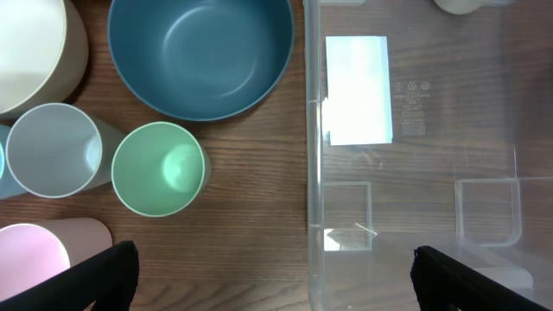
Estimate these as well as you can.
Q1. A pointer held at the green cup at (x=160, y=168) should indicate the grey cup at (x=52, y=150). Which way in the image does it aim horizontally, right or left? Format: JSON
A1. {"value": "left"}

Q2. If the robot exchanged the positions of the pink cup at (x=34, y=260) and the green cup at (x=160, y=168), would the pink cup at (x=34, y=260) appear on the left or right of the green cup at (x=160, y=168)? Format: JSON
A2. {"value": "right"}

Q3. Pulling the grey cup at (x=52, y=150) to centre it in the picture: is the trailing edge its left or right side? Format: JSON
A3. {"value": "left"}

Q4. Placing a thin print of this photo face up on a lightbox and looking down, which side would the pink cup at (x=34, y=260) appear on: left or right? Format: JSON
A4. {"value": "left"}

